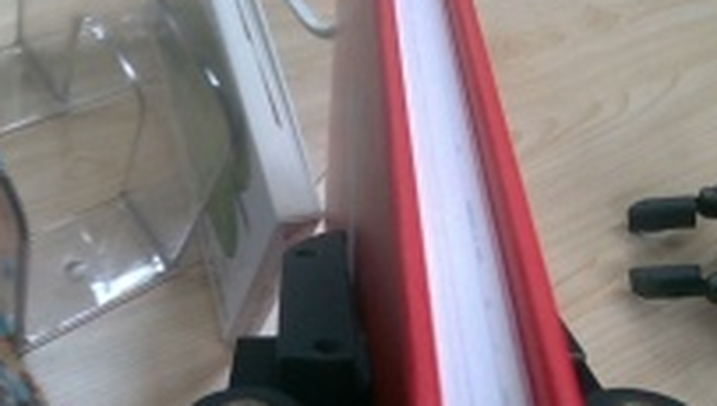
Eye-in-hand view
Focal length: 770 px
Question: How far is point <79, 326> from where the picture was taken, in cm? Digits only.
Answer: 33

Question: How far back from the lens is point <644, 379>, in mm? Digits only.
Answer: 456

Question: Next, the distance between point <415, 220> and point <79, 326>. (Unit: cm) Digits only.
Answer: 29

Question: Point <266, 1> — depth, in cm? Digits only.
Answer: 47

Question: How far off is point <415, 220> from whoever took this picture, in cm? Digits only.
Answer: 8

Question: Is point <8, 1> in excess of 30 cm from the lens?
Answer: yes

